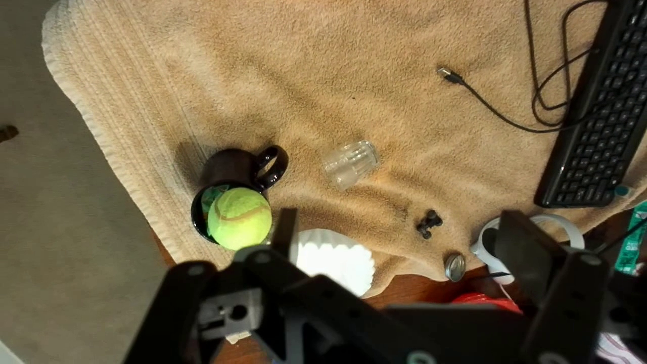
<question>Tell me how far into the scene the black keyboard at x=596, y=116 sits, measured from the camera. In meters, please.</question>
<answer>The black keyboard at x=596, y=116 lies at roughly 0.505 m from the camera.</answer>
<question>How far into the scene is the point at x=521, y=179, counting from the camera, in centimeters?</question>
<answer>The depth of the point at x=521, y=179 is 54.8 cm.</answer>
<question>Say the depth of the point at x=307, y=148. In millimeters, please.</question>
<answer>The point at x=307, y=148 has a depth from the camera of 471 mm.</answer>
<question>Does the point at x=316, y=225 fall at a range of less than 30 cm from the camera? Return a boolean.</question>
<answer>false</answer>
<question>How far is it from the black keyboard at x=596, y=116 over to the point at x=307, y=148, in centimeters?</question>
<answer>The segment joining the black keyboard at x=596, y=116 and the point at x=307, y=148 has a length of 39.6 cm.</answer>
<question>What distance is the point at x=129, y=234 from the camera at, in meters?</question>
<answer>The z-distance from the camera to the point at x=129, y=234 is 1.336 m.</answer>
